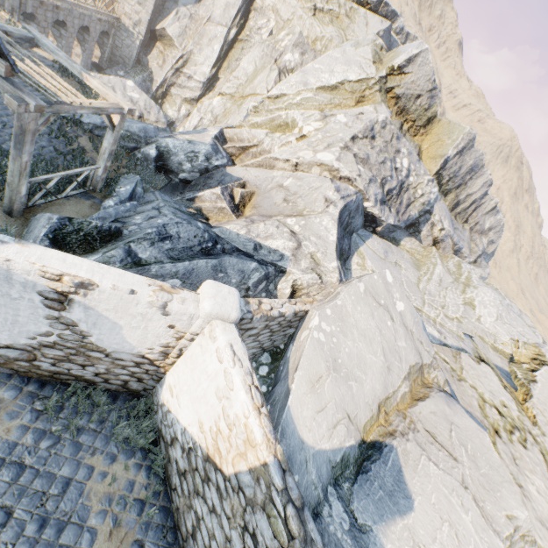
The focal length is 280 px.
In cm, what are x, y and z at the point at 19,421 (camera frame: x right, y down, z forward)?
(-426, 247, 469)

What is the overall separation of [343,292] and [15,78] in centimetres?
1478

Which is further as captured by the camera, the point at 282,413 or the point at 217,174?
the point at 217,174

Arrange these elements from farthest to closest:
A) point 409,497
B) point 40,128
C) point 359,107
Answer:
1. point 359,107
2. point 40,128
3. point 409,497

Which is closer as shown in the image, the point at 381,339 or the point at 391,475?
the point at 391,475

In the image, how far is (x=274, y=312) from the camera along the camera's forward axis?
230 inches

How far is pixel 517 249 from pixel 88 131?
214 feet

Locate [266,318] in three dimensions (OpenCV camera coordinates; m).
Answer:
(-0.16, 0.91, 5.66)

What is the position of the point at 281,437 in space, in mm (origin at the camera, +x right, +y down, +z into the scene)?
(130, 2708, 4606)

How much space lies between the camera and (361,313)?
21.5 feet

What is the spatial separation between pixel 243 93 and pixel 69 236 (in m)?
20.9

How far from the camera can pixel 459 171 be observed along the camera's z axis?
792 inches

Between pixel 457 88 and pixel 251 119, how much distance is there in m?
73.3

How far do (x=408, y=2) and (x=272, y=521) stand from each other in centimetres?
9336

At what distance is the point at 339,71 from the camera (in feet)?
63.7

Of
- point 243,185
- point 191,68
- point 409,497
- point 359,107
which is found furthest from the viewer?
point 191,68

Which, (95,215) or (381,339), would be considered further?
(95,215)

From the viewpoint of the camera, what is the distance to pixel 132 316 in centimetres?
438

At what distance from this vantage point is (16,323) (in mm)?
4199

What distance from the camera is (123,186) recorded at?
1019 centimetres

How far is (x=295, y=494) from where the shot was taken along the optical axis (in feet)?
11.8

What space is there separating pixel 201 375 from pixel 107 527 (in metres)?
2.75

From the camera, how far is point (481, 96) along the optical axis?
77705 millimetres
